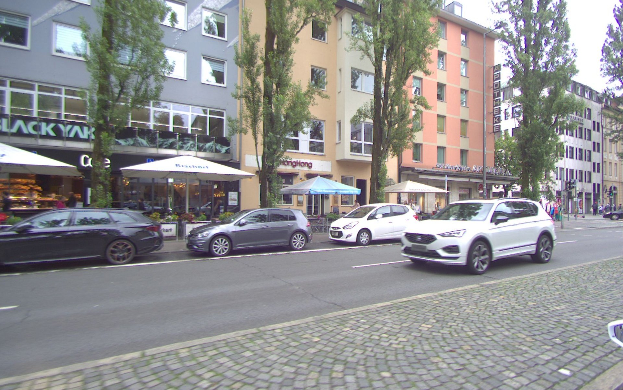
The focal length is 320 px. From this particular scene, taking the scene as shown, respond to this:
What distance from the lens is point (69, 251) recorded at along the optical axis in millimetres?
7788

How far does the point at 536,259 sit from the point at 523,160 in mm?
23757

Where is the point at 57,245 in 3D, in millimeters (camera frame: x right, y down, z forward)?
(-6069, 1084, 7557)

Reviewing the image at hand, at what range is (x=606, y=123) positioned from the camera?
57.4m

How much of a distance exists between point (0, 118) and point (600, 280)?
21.3m

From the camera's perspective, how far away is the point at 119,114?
12616 millimetres

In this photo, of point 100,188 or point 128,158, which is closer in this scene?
point 100,188

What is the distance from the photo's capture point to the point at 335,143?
2437 cm

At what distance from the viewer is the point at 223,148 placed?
1913 centimetres

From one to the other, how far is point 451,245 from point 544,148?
25266 mm

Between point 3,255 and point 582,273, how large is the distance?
479 inches

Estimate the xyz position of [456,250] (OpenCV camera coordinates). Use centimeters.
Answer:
(325, 116, 729)

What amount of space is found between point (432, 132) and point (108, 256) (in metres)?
28.0

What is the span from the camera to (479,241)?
7.05 m

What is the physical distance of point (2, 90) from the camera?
15400 millimetres

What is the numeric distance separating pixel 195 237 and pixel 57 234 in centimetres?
320

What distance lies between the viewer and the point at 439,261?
818cm

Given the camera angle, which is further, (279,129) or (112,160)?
(112,160)

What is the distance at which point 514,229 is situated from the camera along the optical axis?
7716mm

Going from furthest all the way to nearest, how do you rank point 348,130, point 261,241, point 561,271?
1. point 348,130
2. point 261,241
3. point 561,271

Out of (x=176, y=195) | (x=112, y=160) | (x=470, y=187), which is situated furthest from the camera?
(x=470, y=187)

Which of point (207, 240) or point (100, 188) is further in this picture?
point (100, 188)

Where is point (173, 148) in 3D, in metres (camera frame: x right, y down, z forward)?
(-7.76, -2.57, 17.65)
